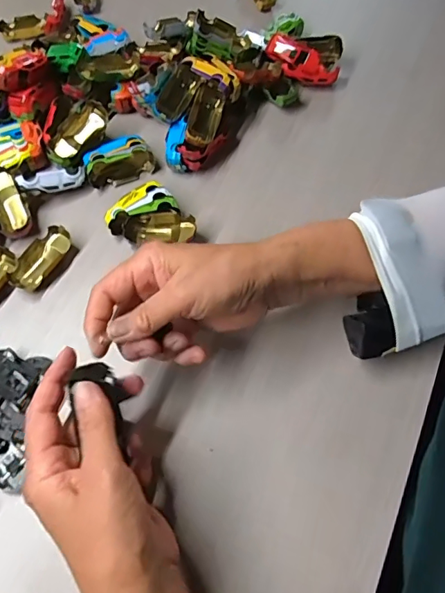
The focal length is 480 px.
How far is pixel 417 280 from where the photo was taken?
34.2cm

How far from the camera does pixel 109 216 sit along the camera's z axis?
41.8cm

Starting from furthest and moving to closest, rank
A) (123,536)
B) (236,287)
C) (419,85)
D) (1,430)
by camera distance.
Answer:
(419,85) → (1,430) → (236,287) → (123,536)

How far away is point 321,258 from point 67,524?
220 mm

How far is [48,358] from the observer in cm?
39.3

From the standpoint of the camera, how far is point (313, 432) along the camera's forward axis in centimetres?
36.9

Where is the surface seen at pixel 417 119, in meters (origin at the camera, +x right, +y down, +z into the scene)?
(0.216, -0.197, 0.520)

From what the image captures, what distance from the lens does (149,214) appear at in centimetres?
42.6

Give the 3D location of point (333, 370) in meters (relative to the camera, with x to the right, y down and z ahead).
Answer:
(0.083, 0.055, 0.376)

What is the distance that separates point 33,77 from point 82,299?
0.244m

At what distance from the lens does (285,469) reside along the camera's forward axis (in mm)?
363

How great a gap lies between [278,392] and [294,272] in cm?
10.1

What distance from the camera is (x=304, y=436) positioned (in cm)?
36.8

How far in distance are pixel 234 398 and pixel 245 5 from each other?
0.492 m

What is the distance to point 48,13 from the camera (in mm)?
554

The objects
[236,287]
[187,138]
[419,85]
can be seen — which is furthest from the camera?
[419,85]

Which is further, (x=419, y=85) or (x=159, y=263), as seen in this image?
(x=419, y=85)

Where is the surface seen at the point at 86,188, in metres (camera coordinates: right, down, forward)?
(-0.133, -0.106, 0.459)

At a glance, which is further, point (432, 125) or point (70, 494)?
point (432, 125)

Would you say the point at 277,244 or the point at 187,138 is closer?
the point at 277,244

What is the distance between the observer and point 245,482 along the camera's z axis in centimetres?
36.0

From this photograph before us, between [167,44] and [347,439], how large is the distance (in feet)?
1.437

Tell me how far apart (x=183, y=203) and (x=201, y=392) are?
193mm
